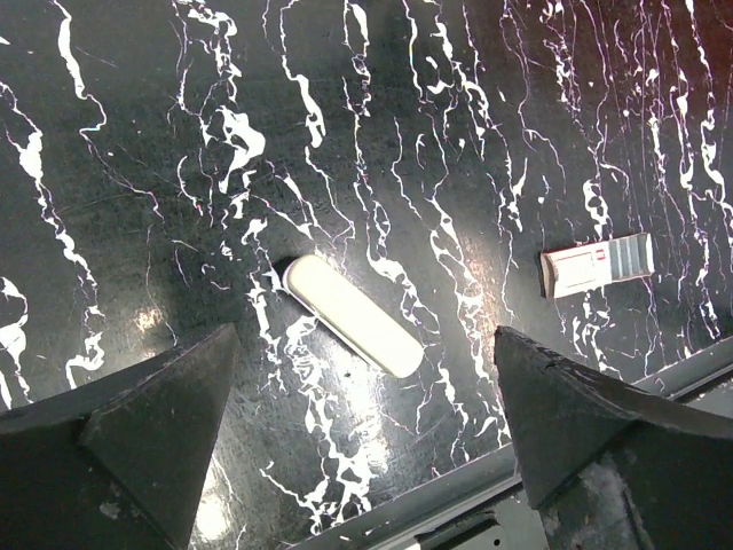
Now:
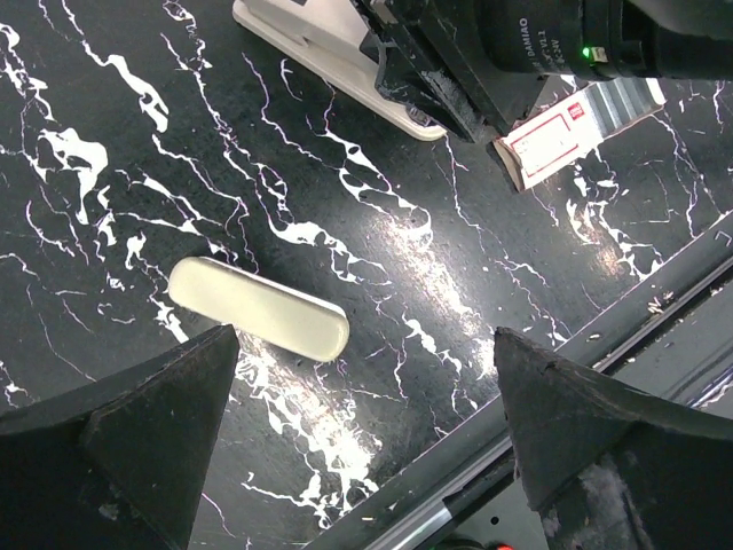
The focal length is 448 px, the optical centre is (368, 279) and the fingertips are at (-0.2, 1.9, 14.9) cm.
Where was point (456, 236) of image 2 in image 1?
[495, 314]
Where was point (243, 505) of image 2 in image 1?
[253, 491]
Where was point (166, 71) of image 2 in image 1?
[335, 105]
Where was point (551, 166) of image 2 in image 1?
[575, 287]
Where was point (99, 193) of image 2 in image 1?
[245, 172]
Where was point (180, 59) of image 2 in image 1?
[349, 100]
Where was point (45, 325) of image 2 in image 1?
[150, 264]
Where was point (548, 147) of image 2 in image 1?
[576, 272]
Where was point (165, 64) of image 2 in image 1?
[336, 99]
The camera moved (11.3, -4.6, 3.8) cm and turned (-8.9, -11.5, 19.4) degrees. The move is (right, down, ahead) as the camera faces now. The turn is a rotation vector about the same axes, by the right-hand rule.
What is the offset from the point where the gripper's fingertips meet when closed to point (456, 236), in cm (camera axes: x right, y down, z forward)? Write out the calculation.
Same point in image 1: (495, 314)
Lens distortion: small
Corrected for the turn = (495, 314) rotated by (8.9, 11.5, -19.4) degrees = (592, 181)
Parallax in x = 592 - 456 = 136 px
Pixels from centre = 592 - 368 = 224 px
Depth = (focal length · move right - pixels from centre · move ahead) / parallax = (448 · 11.3 - 224 · 3.8) / 136 = (5062.4 - 851.2) / 136 = 4211.2 / 136 = 31.0 cm
Right of the camera = (x - centre x) · depth / focal length = (456 - 368) · 31.0 / 448 = 6.1 cm
Down from the camera = (y - centre y) · depth / focal length = (236 - 279) · 31.0 / 448 = -3.0 cm
Offset = (right, down, depth) - fingertips = (6.1, -3.0, 31.0) - (-0.2, 1.9, 14.9) = (6.3, -4.9, 16.1) cm
Would closing now pinch that exact spot? no
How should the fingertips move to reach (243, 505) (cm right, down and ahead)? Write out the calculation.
Same point in image 1: (253, 491)
Lens distortion: small
Corrected for the turn = (253, 491) rotated by (8.9, 11.5, -19.4) degrees = (407, 419)
Parallax in x = 407 - 243 = 164 px
Pixels from centre = 407 - 368 = 39 px
Depth = (focal length · move right - pixels from centre · move ahead) / parallax = (448 · 11.3 - 39 · 3.8) / 164 = (5062.4 - 148.2) / 164 = 4914.2 / 164 = 30.0 cm
Right of the camera ≈ -8.4 cm
Down from the camera ≈ 15.4 cm
Offset = (right, down, depth) - fingertips = (-8.4, 15.4, 30.0) - (-0.2, 1.9, 14.9) = (-8.2, 13.5, 15.1) cm
Would closing now pinch that exact spot? no
